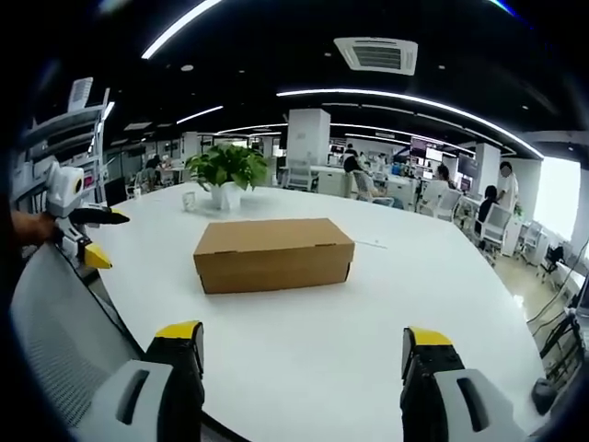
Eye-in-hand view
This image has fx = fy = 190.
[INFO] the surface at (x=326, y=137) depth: 527.4 centimeters.
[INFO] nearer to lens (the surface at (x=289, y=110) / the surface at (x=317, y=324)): The surface at (x=317, y=324).
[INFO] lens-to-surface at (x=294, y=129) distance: 497.1 centimeters.
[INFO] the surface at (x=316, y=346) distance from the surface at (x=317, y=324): 4.5 centimeters.
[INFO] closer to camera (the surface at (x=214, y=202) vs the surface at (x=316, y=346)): The surface at (x=316, y=346).
